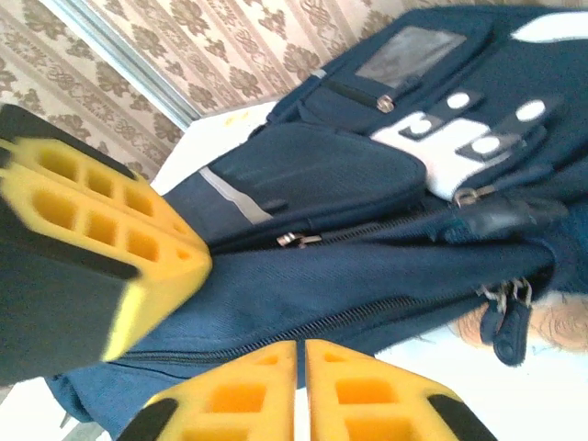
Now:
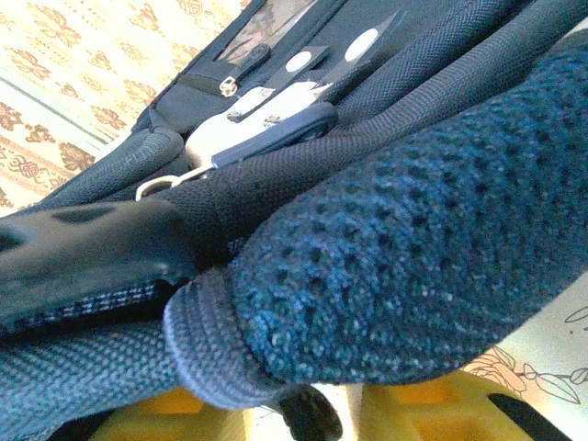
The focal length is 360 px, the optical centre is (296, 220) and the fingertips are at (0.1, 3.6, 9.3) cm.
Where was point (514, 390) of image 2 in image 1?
out of view
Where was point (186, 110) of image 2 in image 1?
[341, 114]
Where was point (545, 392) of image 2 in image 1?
out of view
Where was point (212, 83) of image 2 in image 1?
[363, 95]
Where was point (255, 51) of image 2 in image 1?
[410, 80]
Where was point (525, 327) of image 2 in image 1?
out of view
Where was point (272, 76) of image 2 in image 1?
[433, 106]
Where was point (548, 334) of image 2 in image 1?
out of view
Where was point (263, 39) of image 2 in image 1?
[402, 67]
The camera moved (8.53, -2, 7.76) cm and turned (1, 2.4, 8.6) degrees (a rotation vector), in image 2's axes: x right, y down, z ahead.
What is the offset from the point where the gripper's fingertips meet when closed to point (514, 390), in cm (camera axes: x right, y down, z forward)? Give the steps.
Match in image 1: out of view, so can't triangulate
Depth by eye ≈ 11.9 cm
Right of the camera = (x - centre x) × depth / focal length = (514 - 296) × 11.9 / 360 = 7.2 cm
Down from the camera = (y - centre y) × depth / focal length = (390 - 220) × 11.9 / 360 = 5.6 cm
From the fingertips = (right, down, depth) - fingertips = (7.2, 5.6, 11.9) - (0.1, 3.6, 9.3) = (7.1, 2.0, 2.6) cm
Would the fingertips close on that exact spot? no
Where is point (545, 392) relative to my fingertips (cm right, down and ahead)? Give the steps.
Match in image 1: out of view, so can't triangulate
Depth by eye ≈ 11.4 cm
Right of the camera = (x - centre x) × depth / focal length = (545 - 296) × 11.4 / 360 = 7.9 cm
Down from the camera = (y - centre y) × depth / focal length = (392 - 220) × 11.4 / 360 = 5.4 cm
From the fingertips = (right, down, depth) - fingertips = (7.9, 5.4, 11.4) - (0.1, 3.6, 9.3) = (7.8, 1.8, 2.1) cm
Would the fingertips close on that exact spot? no
